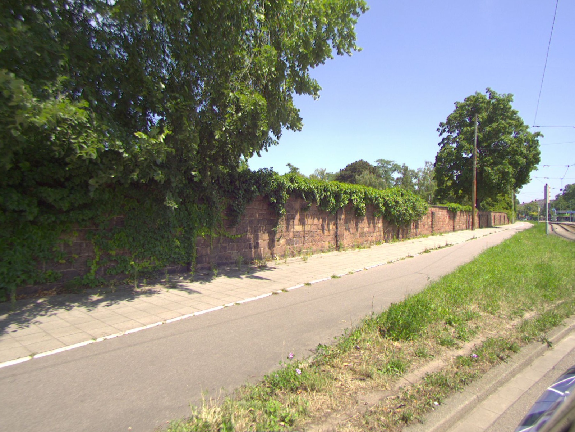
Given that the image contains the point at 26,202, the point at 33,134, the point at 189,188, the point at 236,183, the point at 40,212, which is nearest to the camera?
the point at 33,134

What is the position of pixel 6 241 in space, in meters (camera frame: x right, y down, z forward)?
(-4.05, 0.36, 4.97)

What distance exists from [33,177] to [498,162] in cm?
4631

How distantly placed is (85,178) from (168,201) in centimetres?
176

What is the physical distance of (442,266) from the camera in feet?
33.6

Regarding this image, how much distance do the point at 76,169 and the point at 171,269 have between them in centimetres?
279

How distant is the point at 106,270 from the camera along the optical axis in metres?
6.29

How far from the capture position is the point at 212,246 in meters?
8.20

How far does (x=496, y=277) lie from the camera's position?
24.8ft

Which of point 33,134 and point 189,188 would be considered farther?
point 189,188

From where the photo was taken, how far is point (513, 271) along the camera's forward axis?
8443 millimetres

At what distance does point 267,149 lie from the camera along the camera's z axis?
8991mm

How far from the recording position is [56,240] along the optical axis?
5594 mm

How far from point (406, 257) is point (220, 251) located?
648 centimetres

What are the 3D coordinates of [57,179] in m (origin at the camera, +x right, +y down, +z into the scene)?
(-3.55, -0.55, 5.35)

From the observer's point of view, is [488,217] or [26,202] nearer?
[26,202]

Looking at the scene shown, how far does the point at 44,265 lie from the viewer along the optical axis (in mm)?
5488

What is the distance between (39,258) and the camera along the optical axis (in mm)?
5381

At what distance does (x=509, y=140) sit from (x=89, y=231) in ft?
143

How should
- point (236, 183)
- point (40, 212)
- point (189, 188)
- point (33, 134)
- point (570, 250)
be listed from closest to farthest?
point (33, 134) → point (40, 212) → point (189, 188) → point (236, 183) → point (570, 250)

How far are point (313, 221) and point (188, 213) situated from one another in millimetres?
5312

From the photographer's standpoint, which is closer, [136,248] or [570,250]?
[136,248]

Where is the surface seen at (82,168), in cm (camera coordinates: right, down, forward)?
(-321, -71, 544)
